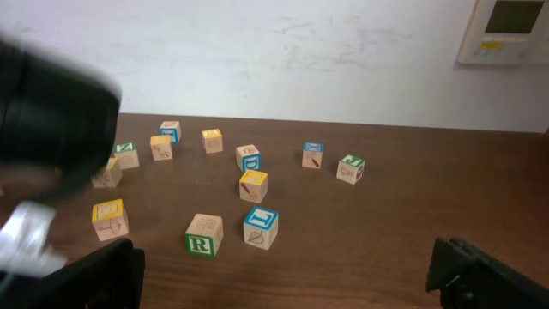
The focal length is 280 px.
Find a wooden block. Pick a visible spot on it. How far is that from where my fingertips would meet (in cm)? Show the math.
Where the fingertips would meet: at (271, 255), depth ≈ 9.5 cm
Wooden block: at (204, 231), depth ≈ 28.8 cm
Ahead = object depth - fingertip depth = 28.8 - 9.5 = 19.3 cm
Right of the fingertips ≈ -7.0 cm
Down from the fingertips ≈ 4.6 cm
Total distance = sqrt(ahead^2 + right^2 + down^2) = sqrt(19.3^2 + (-7.0)^2 + 4.6^2) = 21.0 cm
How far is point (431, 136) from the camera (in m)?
0.580
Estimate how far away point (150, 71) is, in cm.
59.1
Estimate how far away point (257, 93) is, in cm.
60.2
